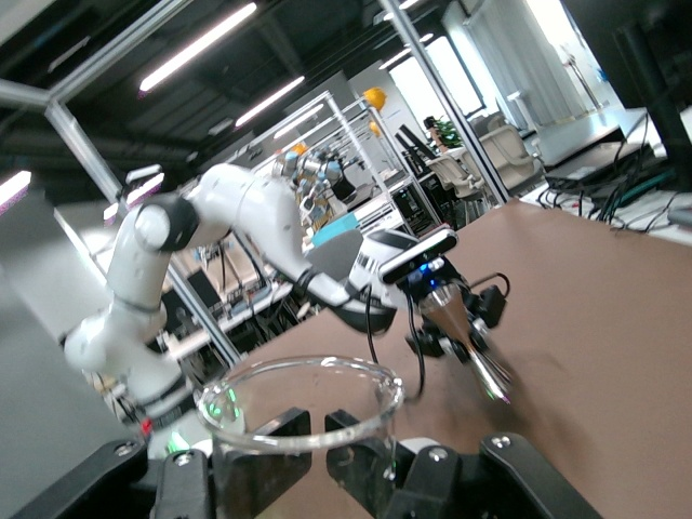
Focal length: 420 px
[request] Estimate, in the real 3D scene, the distance from pixel x=438, y=296 to pixel x=646, y=97. Use metres. Number only.
[reply] 0.63
[request] Estimate, in the real 3D scene, the distance from pixel x=55, y=364 to pixel x=34, y=380. Use metres. Number only.
[reply] 0.12
[request] Estimate, in the real 3D scene, the distance from pixel x=623, y=280 to pixel x=307, y=331. Use metres. Number only.
[reply] 1.00
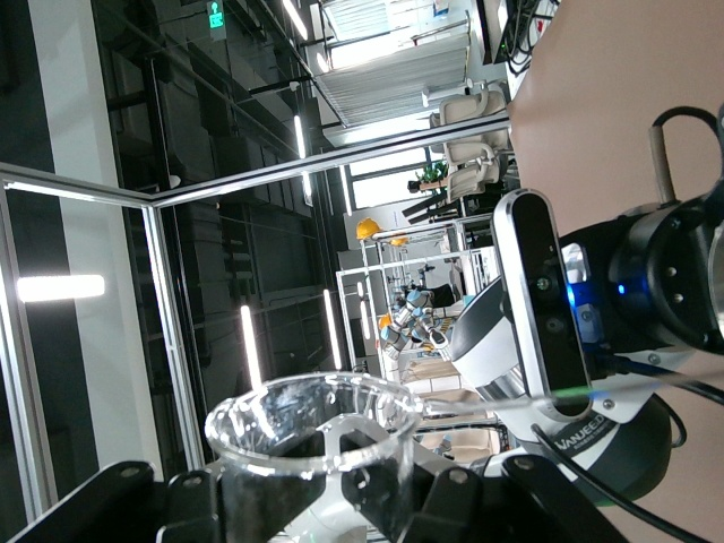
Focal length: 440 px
[request] Estimate, in the real 3D scene, the distance from pixel x=645, y=313 to pixel x=701, y=379. Use metres. Number only.
[reply] 0.18
[request] Estimate, in the real 3D scene, the distance from pixel x=391, y=451 to pixel x=524, y=457. Use metres. Number only.
[reply] 0.03
[request] Estimate, in the real 3D scene, the distance from pixel x=474, y=336 to pixel x=617, y=41. Use metres. Number only.
[reply] 0.50
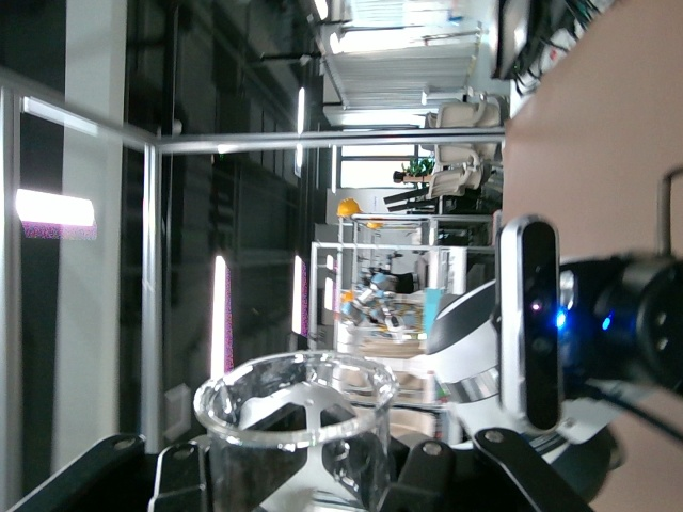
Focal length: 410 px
[request] Estimate, in the real 3D scene, the distance from pixel x=158, y=235 to pixel x=513, y=140. Use metres. Number only.
[reply] 1.16
[request] Estimate, in the real 3D scene, the distance from pixel x=570, y=368 to pixel x=270, y=385. Use metres. Number only.
[reply] 0.15
[request] Estimate, in the real 3D scene, the distance from pixel x=423, y=462 to pixel x=638, y=25. Use metres. Number only.
[reply] 0.65
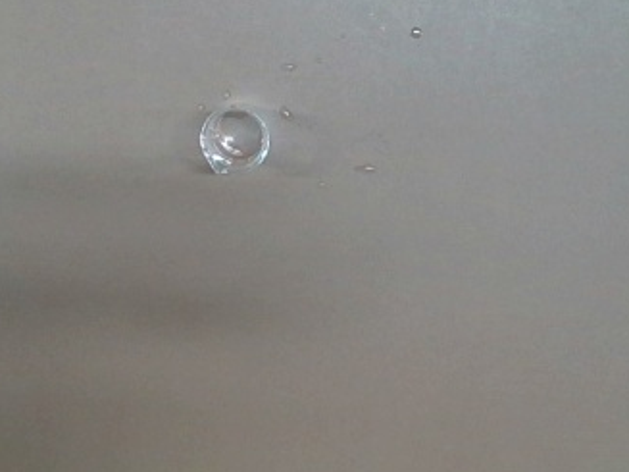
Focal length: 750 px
[request] Estimate, in the real 3D scene, the distance from pixel x=291, y=436 to pixel x=227, y=436. Use metres. Number only.
[reply] 0.06
[request] Estimate, in the real 3D scene, the distance from pixel x=139, y=390 to pixel x=41, y=289. Use metres. Number only.
[reply] 0.12
[request] Estimate, in the real 3D scene, the distance from pixel x=489, y=430 to pixel x=578, y=262. Use metres. Number only.
[reply] 0.17
